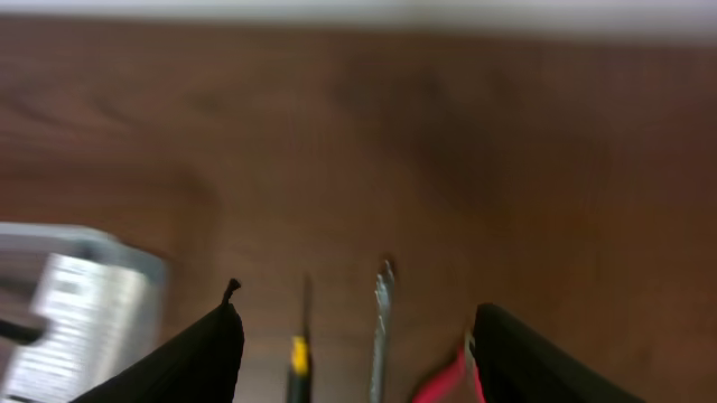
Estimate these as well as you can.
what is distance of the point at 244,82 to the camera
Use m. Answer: About 0.367 m
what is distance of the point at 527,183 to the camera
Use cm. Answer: About 34.4 cm
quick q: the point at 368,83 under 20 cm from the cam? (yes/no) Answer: No
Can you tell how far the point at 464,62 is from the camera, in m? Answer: About 0.373 m
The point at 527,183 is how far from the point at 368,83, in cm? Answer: About 18.3 cm
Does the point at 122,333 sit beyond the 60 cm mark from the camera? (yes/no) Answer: No
